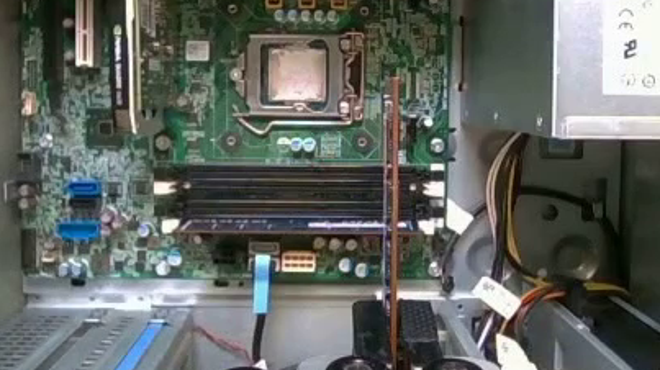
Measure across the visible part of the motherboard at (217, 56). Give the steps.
Physical size ≈ 24.2 cm
Opposite edges: (21, 53), (447, 61)
Size in pixels = sqrt((447 - 21)^2 + (61 - 53)^2) = 426 px
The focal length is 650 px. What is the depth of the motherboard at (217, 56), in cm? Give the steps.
Depth = focal length * physical size / size in pixels = 650 * 24.2 / 426 = 36.9 cm
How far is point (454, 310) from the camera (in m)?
0.371
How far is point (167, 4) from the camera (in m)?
0.340
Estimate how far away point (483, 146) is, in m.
0.385
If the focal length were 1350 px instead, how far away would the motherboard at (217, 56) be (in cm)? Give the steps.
Depth = focal length * physical size / size in pixels = 1350 * 24.2 / 426 = 76.7 cm
